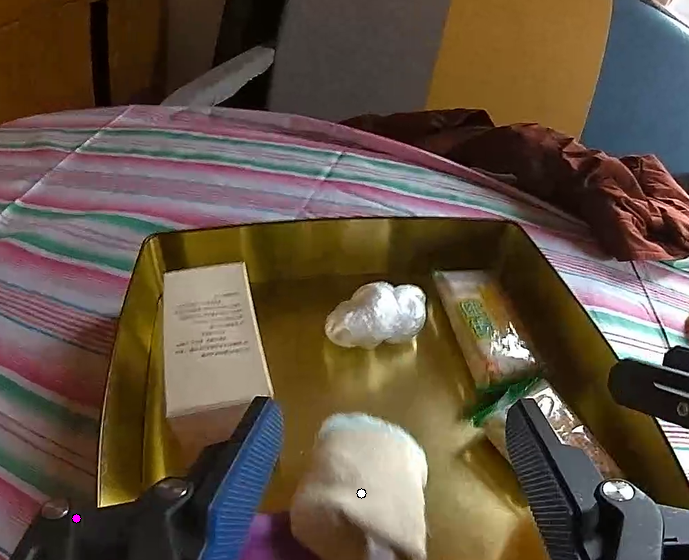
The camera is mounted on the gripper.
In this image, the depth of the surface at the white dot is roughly 152 millimetres.
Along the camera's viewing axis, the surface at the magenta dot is 67 millimetres out.
